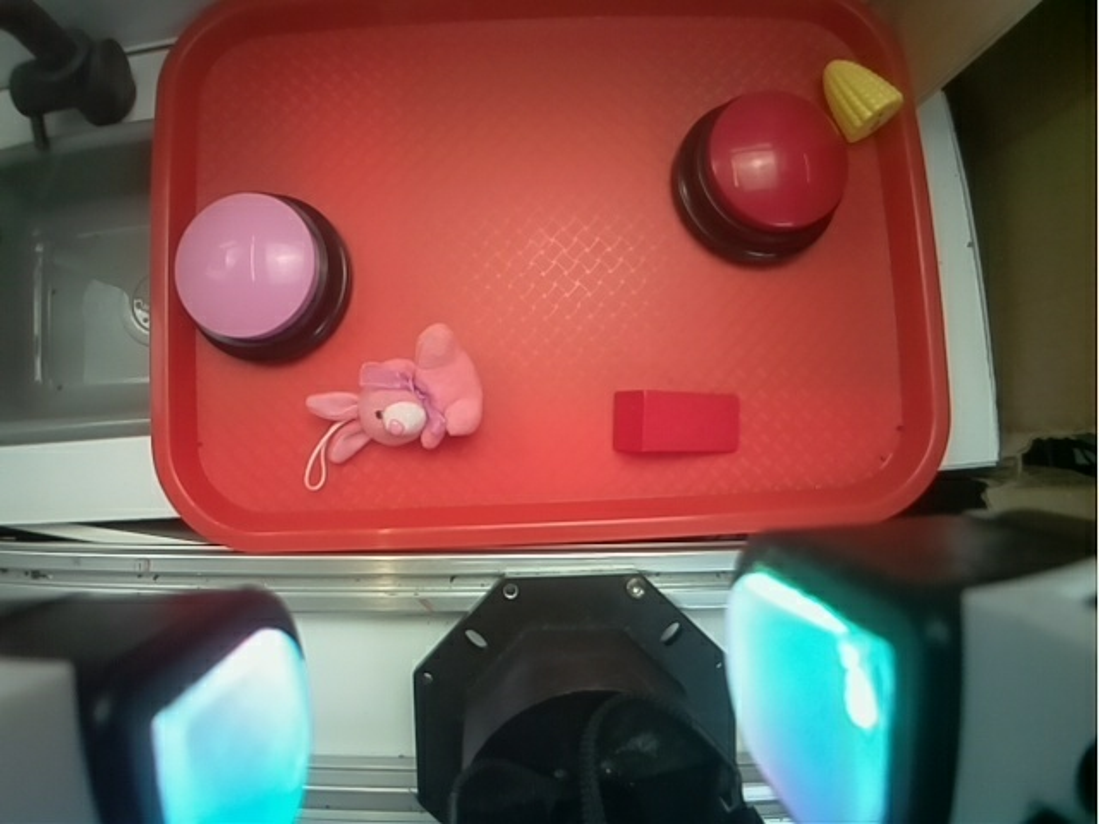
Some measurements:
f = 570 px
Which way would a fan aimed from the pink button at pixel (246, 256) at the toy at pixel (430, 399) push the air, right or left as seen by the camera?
right

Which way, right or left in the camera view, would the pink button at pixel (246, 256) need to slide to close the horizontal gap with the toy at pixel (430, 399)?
right

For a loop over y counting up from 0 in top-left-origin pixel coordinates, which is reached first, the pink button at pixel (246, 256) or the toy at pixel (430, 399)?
the pink button

